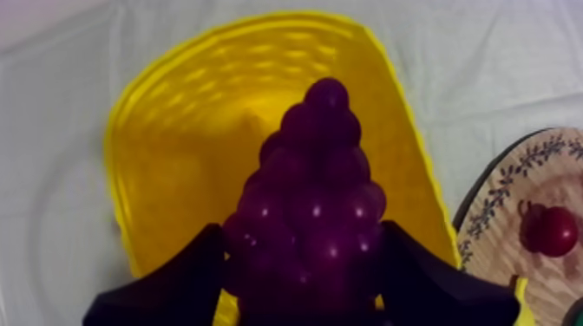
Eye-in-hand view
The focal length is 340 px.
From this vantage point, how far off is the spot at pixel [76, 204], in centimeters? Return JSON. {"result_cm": 31.0}
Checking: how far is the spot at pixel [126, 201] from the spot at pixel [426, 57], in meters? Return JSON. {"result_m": 0.297}
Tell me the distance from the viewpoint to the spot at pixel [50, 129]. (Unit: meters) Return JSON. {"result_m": 0.322}
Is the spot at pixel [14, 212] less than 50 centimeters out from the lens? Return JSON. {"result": true}
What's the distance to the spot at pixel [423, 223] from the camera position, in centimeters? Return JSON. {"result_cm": 19.8}
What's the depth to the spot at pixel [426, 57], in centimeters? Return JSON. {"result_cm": 30.6}
